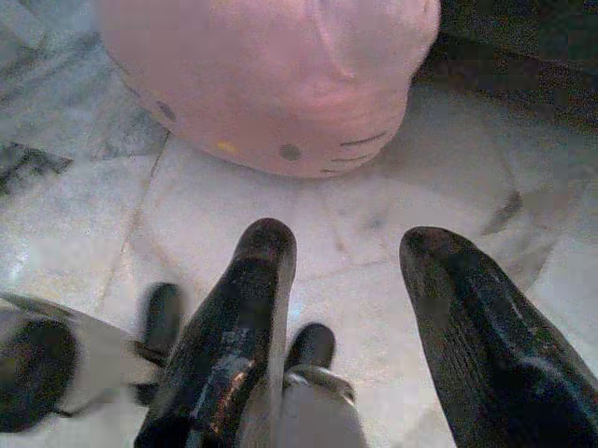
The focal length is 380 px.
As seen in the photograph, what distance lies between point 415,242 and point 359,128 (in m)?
0.373

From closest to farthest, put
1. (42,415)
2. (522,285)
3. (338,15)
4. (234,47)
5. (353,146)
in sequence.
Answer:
(42,415) < (338,15) < (234,47) < (353,146) < (522,285)

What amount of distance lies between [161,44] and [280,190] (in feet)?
0.978

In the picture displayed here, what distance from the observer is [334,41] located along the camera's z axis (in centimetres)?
35.3

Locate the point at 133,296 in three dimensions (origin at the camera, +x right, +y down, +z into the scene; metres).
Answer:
(-0.275, 0.127, 0.625)

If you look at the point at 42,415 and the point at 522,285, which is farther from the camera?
the point at 522,285

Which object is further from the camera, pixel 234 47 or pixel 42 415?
pixel 234 47

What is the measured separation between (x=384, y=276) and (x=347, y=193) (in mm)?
151

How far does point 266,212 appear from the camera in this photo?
25.27 inches

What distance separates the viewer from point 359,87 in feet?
1.290

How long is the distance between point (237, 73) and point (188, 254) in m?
0.339

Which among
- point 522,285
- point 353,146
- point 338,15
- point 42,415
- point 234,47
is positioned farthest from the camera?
point 522,285

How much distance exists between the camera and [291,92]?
400mm

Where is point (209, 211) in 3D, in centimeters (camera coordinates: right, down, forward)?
(-15.3, -1.4, 64.5)

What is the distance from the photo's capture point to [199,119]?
493mm

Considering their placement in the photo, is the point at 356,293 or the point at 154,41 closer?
the point at 154,41

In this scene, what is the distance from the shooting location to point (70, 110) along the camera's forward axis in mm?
691

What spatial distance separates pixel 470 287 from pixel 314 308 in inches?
22.11

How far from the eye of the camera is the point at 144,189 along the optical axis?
0.656m

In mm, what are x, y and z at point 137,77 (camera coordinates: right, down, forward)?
(-211, -186, 492)

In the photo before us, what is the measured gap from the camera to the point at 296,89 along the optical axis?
0.395 meters

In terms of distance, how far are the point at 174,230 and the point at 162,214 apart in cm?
3.6

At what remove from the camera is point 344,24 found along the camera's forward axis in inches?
13.46
